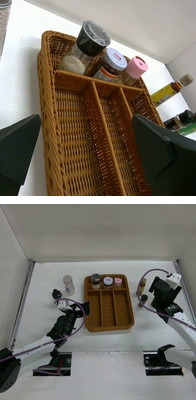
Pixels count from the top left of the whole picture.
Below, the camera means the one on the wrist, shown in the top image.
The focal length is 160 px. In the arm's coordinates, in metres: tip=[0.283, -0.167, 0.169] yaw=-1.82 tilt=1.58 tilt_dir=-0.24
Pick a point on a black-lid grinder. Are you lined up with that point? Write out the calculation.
Black-lid grinder: at (85, 47)
Where the gripper would land if lowered vertically: (34, 165)
Error right in the image ≈ 0.015 m
Error up in the image ≈ 0.182 m
Image right, in the arm's axes = (cos(yaw), sin(yaw)) = (cos(-1.82), sin(-1.82)) = (-0.247, -0.969)
Image up, in the arm's axes = (-sin(yaw), cos(yaw)) = (0.969, -0.247)
Move = error right × image right + error up × image up = 0.015 × (-0.247, -0.969) + 0.182 × (0.969, -0.247) = (0.173, -0.059) m
Target = tip + move = (0.283, -0.167) + (0.173, -0.059) = (0.456, -0.226) m
Distance to move = √(0.173² + (-0.059)²) = 0.183 m
Lined up (within 0.02 m)? 0.183 ≥ 0.02, so no
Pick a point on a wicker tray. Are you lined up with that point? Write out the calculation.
Wicker tray: at (46, 94)
Where the gripper would land if lowered vertically: (34, 165)
Error right in the image ≈ -0.020 m, ignoring height (the point only appears right of the landing spot because of the viewpoint)
Error up in the image ≈ 0.094 m
Image right, in the arm's axes = (cos(yaw), sin(yaw)) = (cos(-1.82), sin(-1.82)) = (-0.247, -0.969)
Image up, in the arm's axes = (-sin(yaw), cos(yaw)) = (0.969, -0.247)
Move = error right × image right + error up × image up = -0.020 × (-0.247, -0.969) + 0.094 × (0.969, -0.247) = (0.096, -0.004) m
Target = tip + move = (0.283, -0.167) + (0.096, -0.004) = (0.379, -0.171) m
Distance to move = √(0.096² + (-0.004)²) = 0.096 m
Lined up (within 0.02 m)? 0.096 ≥ 0.02, so no
